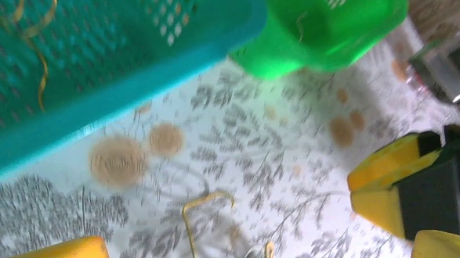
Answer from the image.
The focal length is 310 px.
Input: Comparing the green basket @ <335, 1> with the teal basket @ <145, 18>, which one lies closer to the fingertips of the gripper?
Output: teal basket
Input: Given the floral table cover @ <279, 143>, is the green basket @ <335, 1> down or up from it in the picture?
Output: up
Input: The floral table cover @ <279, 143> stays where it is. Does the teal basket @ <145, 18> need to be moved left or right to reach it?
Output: right
